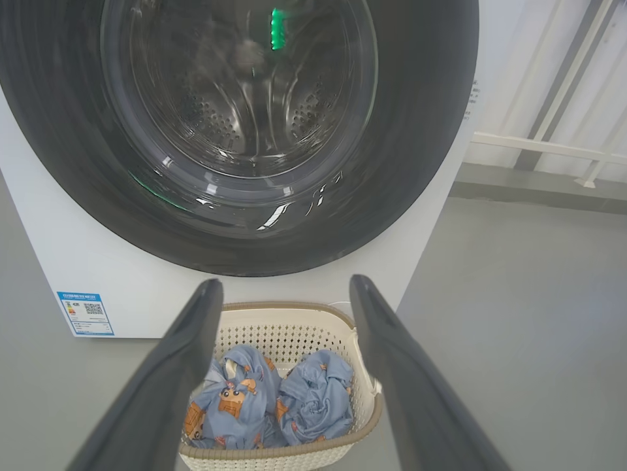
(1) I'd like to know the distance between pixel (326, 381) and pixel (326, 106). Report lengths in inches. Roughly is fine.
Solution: Just about 15 in.
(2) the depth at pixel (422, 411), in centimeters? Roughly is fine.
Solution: It's about 7 cm away.
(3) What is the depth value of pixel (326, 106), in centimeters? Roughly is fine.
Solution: That's 41 cm.
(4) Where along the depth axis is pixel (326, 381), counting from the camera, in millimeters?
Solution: Its depth is about 474 mm.
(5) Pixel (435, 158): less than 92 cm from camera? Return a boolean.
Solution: true
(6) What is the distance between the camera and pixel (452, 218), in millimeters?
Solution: Roughly 1193 mm from the viewpoint.
